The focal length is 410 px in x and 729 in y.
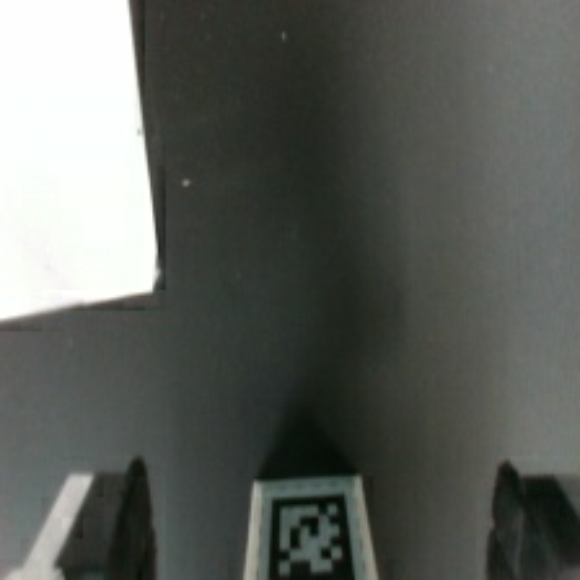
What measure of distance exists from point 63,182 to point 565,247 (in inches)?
5.05

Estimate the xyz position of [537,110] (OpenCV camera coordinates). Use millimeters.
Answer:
(60, -24, 101)

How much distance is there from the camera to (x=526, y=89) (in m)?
0.100

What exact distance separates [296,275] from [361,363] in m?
0.023

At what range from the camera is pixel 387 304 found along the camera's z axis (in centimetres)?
10.9

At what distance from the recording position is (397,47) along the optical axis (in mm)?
99

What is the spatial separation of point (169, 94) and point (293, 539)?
0.226ft

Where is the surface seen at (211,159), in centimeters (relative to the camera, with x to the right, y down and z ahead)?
(-2.1, -1.8, 10.3)

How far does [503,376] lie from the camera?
11.2 cm

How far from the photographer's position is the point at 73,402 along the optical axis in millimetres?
112

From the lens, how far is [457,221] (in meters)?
0.105

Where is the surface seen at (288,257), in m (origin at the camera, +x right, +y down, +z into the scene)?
(-0.001, -0.004, 0.107)

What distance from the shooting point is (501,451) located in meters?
0.115

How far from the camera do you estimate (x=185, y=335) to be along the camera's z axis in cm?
11.0

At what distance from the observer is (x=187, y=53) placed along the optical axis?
0.098 m

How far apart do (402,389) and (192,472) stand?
6.0cm

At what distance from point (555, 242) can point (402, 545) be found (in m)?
0.062
